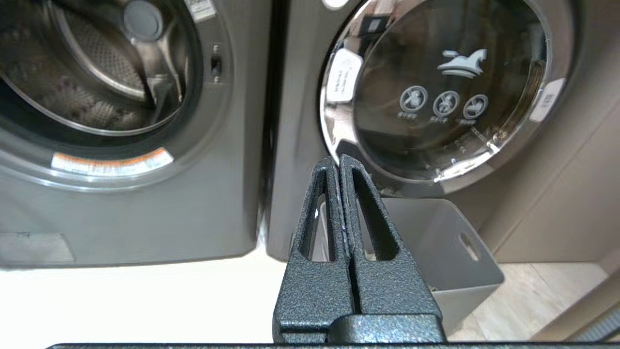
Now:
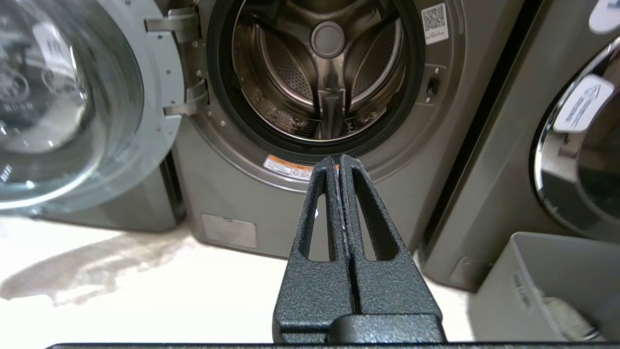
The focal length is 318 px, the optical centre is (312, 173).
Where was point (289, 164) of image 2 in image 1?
[84, 160]
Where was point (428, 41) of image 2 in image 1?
[196, 17]
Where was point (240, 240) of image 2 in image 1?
[56, 255]
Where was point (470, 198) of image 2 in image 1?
[283, 172]
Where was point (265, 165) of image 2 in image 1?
[54, 165]
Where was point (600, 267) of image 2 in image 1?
[401, 218]
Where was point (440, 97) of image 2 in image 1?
[227, 75]
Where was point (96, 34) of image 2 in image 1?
out of view
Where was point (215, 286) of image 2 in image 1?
[19, 314]
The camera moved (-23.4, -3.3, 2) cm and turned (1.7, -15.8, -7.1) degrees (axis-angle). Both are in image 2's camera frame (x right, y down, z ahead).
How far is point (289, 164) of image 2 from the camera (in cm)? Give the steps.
Match in image 1: (84, 160)
Lens distortion: small
Corrected for the turn = (84, 160) rotated by (-1.7, 15.8, 7.1) degrees = (200, 151)
Disparity in x = 200 - 289 = -89 px
Pixels from centre = 200 - 312 = -112 px
Depth = (focal length * move right - pixels from centre * move ahead) / disparity = (318 * (-23.4) - (-112) * 2) / (-89) = (-7441.2 - (-224)) / (-89) = -7217.2 / (-89) = 81.1 cm
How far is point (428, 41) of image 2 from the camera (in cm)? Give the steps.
Match in image 1: (196, 17)
Lens distortion: small
Corrected for the turn = (196, 17) rotated by (-1.7, 15.8, 7.1) degrees = (307, 29)
Disparity in x = 307 - 428 = -121 px
Pixels from centre = 307 - 312 = -5 px
Depth = (focal length * move right - pixels from centre * move ahead) / disparity = (318 * (-23.4) - (-5) * 2) / (-121) = (-7441.2 - (-10)) / (-121) = -7431.2 / (-121) = 61.4 cm
